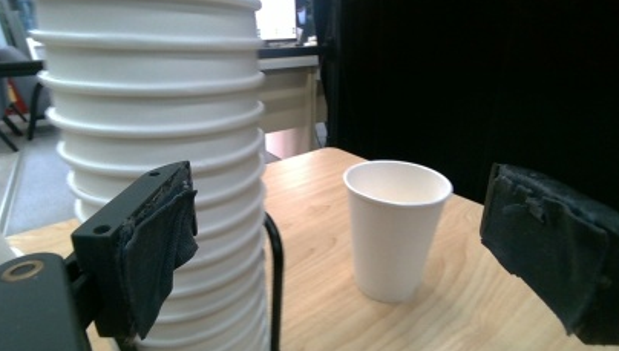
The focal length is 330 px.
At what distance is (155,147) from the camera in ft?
0.378

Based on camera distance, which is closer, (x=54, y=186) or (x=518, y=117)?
(x=518, y=117)

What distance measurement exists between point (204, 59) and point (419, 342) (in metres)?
0.259

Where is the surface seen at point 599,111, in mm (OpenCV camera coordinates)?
(750, -166, 863)

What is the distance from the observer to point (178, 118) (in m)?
0.114

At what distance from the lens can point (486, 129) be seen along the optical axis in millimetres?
1099

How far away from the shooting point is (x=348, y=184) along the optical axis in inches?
10.88

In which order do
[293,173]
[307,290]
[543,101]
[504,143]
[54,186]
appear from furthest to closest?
1. [54,186]
2. [504,143]
3. [543,101]
4. [293,173]
5. [307,290]

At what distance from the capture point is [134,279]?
67 mm

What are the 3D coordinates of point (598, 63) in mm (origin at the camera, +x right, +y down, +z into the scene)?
(732, -284, 847)

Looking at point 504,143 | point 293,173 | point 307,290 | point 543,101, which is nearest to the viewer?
point 307,290

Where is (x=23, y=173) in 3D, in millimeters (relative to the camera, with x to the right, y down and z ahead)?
(-1908, -10, 2174)

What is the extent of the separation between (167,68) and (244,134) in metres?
0.039

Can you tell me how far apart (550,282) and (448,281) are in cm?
27.2

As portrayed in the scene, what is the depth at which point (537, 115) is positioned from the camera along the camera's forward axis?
3.204 feet

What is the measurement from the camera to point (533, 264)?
8.4cm

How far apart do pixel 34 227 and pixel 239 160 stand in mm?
1980

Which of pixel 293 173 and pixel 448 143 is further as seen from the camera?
pixel 448 143

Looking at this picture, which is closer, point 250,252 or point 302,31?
point 250,252

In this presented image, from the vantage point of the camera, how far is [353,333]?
272mm

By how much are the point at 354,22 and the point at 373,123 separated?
17.67 inches

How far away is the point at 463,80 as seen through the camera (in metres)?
1.128

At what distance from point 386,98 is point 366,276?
1.217m
